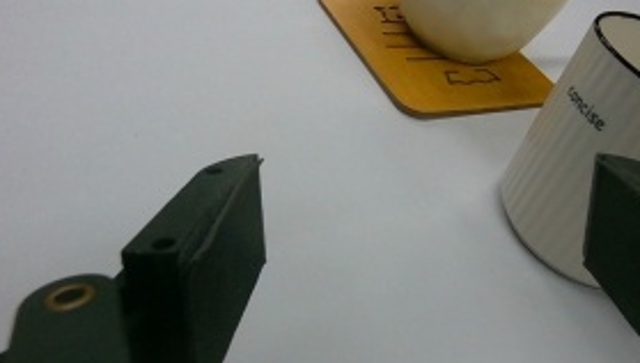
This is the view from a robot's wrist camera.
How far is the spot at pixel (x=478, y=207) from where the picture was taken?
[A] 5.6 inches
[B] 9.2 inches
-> [B] 9.2 inches
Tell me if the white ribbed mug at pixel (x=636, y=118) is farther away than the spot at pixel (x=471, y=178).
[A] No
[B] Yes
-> [A] No
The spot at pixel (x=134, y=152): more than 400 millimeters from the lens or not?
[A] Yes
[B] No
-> [B] No
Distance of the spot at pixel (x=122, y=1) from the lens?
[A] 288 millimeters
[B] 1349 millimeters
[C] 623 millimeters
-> [A] 288 millimeters
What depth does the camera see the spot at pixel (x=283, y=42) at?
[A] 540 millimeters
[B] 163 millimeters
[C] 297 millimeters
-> [C] 297 millimeters
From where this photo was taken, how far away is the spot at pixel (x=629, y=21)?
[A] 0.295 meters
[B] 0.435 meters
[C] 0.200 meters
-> [C] 0.200 meters
